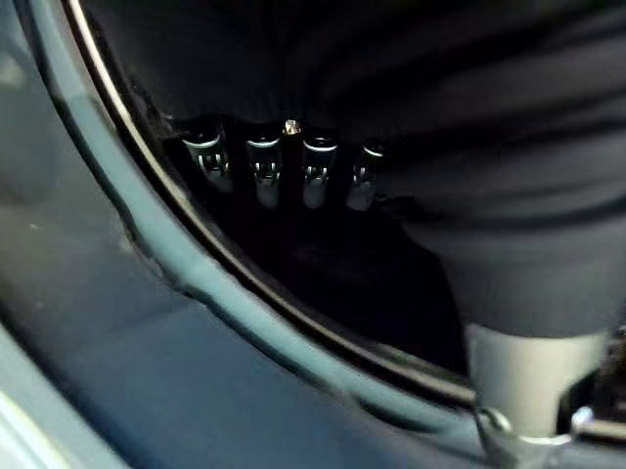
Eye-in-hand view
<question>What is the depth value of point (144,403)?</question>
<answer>Depth: 11.1 cm.</answer>
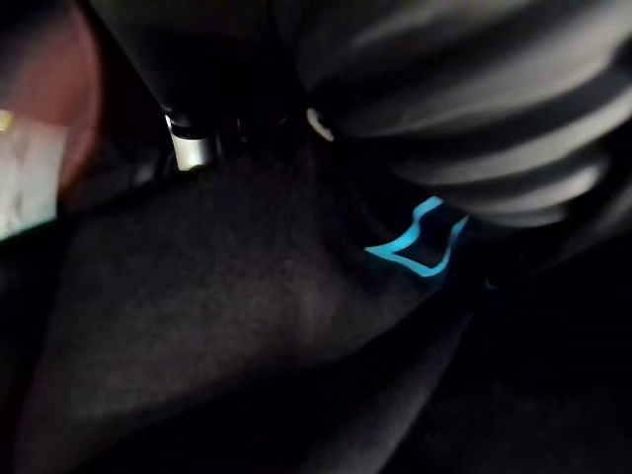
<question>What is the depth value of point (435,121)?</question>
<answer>Depth: 4.7 cm.</answer>
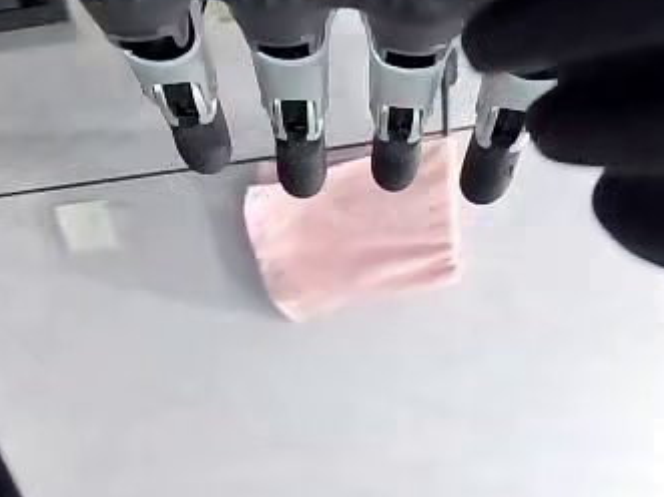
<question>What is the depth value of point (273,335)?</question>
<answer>Depth: 114.0 cm.</answer>
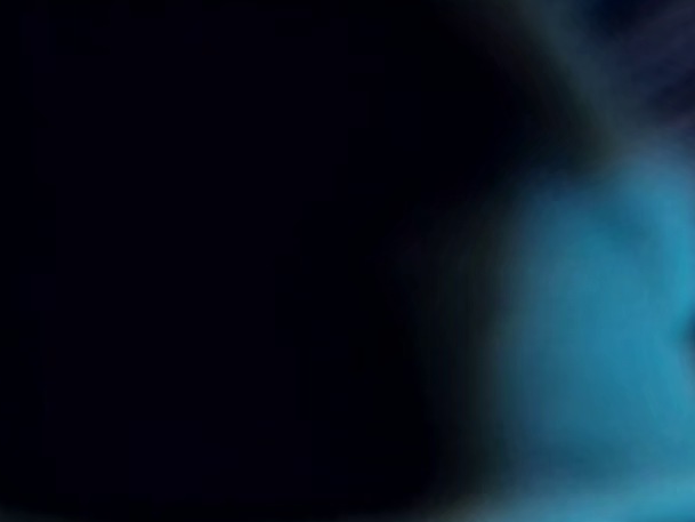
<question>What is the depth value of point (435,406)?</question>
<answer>Depth: 4.8 cm.</answer>
